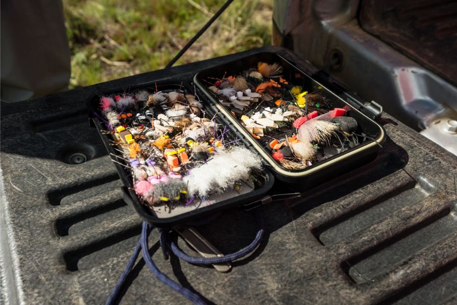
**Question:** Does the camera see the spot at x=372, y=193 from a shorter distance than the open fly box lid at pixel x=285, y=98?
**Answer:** Yep.

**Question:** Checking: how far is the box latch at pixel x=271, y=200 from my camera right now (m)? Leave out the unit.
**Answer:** 0.468

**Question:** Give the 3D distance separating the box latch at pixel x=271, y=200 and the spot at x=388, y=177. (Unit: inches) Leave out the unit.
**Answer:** 4.4

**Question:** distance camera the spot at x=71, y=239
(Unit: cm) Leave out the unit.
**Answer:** 45.9

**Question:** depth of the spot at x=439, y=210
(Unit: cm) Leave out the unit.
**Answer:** 48.1

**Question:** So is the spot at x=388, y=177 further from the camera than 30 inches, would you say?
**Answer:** Nope.

